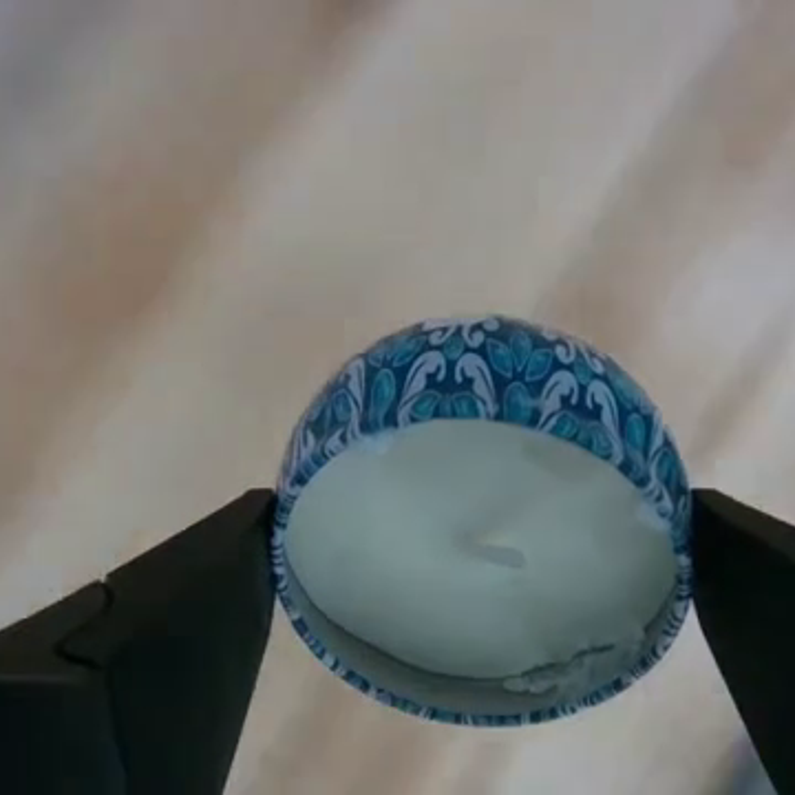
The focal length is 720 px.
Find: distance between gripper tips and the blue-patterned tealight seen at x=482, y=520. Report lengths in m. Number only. 0.014
